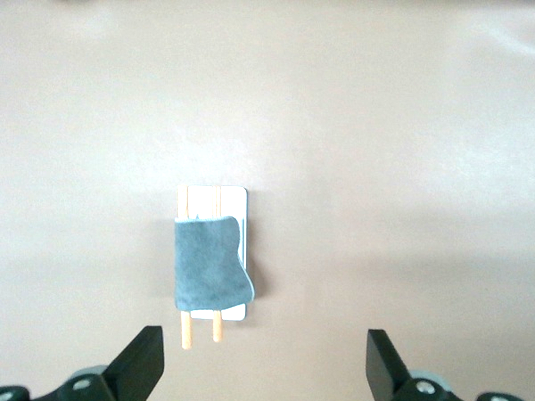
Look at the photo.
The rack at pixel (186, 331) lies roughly 39 centimetres from the fingertips.
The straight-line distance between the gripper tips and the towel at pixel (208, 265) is 36 centimetres.
